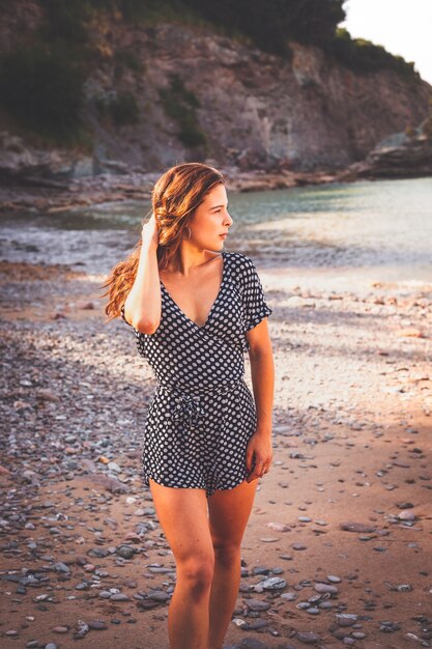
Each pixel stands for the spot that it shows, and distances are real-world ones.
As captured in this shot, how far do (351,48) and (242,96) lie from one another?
69.4 feet

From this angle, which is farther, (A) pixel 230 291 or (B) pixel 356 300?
(B) pixel 356 300

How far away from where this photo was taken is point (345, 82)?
72062 millimetres

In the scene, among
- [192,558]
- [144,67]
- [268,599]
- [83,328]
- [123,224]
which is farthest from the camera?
[144,67]

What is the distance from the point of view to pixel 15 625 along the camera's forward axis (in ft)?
10.5

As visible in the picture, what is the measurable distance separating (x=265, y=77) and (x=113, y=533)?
6028cm

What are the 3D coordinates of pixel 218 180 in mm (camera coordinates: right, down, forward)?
(8, -538, 2721)

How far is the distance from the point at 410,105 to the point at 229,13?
27.7 meters

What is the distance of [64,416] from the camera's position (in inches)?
240

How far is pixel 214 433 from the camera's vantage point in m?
2.61

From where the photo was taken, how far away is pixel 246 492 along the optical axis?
270 centimetres

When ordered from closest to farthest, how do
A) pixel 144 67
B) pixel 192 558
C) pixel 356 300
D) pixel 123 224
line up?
1. pixel 192 558
2. pixel 356 300
3. pixel 123 224
4. pixel 144 67

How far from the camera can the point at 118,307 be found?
2918 mm

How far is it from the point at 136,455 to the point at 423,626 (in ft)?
8.83

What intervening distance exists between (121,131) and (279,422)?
44598mm

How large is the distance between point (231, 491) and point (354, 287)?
1144 cm

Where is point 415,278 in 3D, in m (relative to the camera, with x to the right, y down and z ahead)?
(4.08, -0.94, 14.80)

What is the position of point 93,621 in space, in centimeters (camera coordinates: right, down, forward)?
(-55, 134, 329)

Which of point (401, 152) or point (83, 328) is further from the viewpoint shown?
point (401, 152)

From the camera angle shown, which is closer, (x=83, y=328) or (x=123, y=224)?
(x=83, y=328)

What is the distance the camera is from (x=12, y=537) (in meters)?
4.08

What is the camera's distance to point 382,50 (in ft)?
257

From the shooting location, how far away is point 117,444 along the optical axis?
564cm
